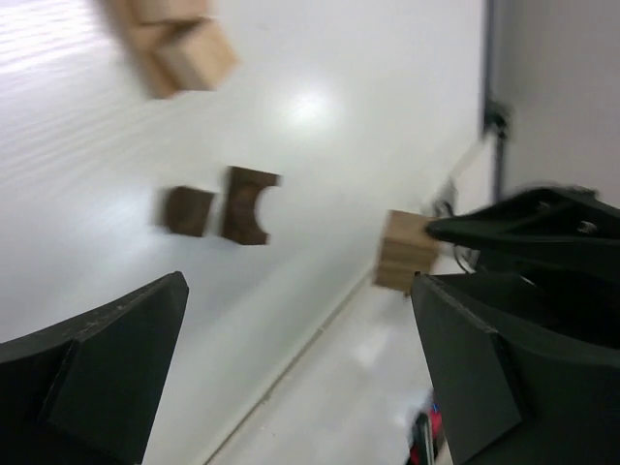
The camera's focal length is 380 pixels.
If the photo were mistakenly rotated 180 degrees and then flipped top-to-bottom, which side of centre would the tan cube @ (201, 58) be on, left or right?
right
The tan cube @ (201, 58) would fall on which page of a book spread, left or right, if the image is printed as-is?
left
